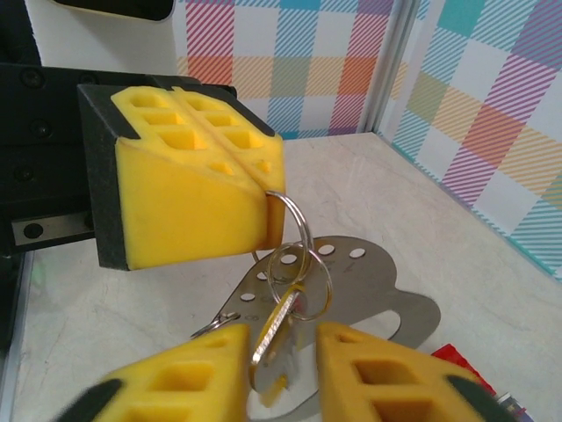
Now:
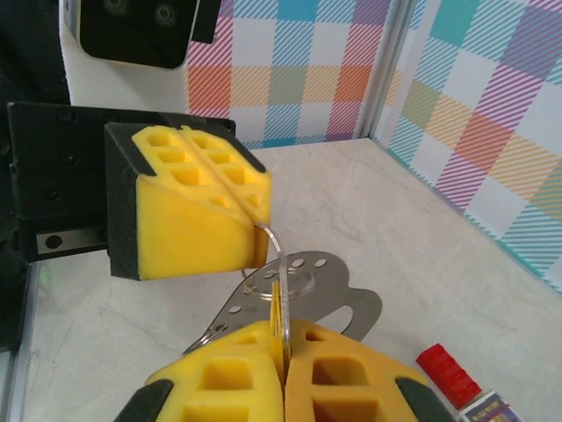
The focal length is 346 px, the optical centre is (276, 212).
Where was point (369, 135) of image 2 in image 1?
[373, 130]
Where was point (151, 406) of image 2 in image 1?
on the gripper
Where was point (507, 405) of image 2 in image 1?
[524, 409]
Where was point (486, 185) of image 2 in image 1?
[495, 179]
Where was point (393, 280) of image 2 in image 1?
[401, 278]
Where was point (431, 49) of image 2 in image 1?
[439, 40]
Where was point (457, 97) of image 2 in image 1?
[465, 89]
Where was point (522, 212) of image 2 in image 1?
[533, 207]
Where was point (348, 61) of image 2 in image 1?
[352, 53]
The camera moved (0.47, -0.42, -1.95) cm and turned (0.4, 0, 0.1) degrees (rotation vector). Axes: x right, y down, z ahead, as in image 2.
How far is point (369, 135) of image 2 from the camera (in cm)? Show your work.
Same point in image 1: (373, 130)
Lens distortion: small
Without the rotation = (373, 130) rotated by (-0.4, 0, -0.1) degrees = (373, 132)
Shift in x = 373 - 369 = 4 px, too small to triangulate
Depth by eye ~ 92.1 cm
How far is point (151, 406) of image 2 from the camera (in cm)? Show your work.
Same point in image 1: it moves with the camera, so can't triangulate
Depth by eye ~ 5.7 cm
